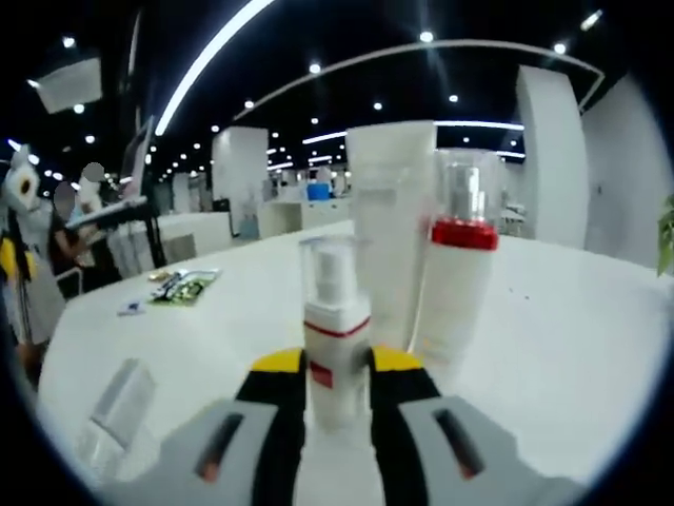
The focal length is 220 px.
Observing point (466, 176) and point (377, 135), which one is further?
point (377, 135)

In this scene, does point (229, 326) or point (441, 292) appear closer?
point (441, 292)

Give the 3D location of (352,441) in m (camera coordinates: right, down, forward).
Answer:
(0.010, 0.119, 0.100)

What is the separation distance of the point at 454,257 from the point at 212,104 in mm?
4679

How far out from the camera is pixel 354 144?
127mm

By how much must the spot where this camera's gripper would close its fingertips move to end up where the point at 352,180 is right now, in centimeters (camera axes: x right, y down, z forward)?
(-0.2, -10.0, 0.7)

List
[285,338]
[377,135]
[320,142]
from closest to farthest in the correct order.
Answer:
1. [377,135]
2. [285,338]
3. [320,142]

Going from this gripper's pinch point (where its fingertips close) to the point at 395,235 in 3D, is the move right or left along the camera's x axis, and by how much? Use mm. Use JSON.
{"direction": "right", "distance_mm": 22}

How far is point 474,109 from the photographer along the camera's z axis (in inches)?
116.36

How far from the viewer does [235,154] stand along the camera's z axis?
4.022 metres

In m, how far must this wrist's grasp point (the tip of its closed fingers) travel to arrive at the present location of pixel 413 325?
0.039

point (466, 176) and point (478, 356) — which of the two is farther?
point (478, 356)

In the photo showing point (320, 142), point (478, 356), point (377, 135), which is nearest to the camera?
point (377, 135)

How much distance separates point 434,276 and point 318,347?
0.216 feet

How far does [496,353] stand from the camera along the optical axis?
0.155m

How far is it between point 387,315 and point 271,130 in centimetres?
582.5

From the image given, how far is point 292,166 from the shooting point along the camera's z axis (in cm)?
545.1

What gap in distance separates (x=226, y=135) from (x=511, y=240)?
507.3 centimetres

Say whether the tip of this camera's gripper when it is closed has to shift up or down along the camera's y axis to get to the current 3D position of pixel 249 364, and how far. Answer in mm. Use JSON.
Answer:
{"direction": "down", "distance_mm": 47}

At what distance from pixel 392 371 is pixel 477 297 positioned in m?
0.056

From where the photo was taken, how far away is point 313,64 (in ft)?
6.805

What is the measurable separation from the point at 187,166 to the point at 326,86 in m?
4.102

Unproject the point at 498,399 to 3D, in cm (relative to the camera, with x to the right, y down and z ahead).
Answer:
(12.5, 11.4, 10.6)

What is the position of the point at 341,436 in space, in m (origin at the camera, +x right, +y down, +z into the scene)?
(0.003, 0.118, 0.104)

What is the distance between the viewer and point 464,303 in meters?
0.094

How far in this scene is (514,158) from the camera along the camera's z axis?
390.0cm

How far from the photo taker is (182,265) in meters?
0.453
